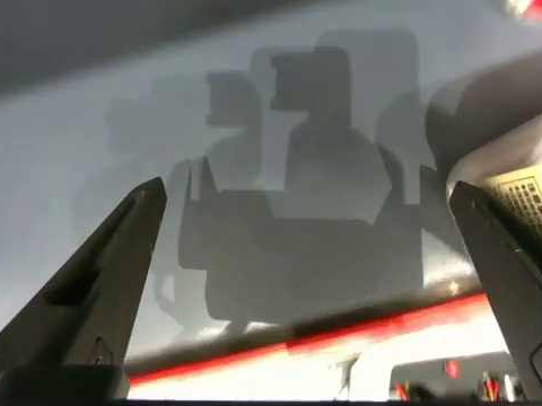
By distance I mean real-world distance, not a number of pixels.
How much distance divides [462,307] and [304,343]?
0.218ft

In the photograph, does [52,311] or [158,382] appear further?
[158,382]

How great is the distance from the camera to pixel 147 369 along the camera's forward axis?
0.528 feet

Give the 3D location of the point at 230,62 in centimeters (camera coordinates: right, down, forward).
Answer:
(-1.8, -6.4, 17.2)

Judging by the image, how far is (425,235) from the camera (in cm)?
15.1

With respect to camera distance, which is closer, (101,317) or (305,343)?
(101,317)

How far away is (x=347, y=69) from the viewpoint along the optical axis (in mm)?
164

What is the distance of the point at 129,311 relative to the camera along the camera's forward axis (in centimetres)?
10.7

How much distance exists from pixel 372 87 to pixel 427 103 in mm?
25

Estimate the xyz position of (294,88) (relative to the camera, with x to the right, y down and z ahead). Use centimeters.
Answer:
(1.1, -5.1, 16.6)

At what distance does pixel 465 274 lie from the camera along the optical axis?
147 mm

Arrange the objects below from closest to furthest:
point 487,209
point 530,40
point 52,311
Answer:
point 52,311, point 487,209, point 530,40

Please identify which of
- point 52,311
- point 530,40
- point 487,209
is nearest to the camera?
point 52,311

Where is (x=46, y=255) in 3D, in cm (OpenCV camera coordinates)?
(-10.1, 2.4, 17.1)

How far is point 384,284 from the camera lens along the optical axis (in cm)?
15.1

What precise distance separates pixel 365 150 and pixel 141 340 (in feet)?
0.41

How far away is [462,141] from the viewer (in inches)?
6.05

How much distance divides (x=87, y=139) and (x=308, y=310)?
0.13 m

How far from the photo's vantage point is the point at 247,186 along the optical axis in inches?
6.43

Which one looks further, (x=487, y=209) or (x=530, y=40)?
(x=530, y=40)

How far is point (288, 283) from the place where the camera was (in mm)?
156

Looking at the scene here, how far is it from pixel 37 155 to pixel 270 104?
0.11 metres

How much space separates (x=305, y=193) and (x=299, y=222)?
0.51 inches
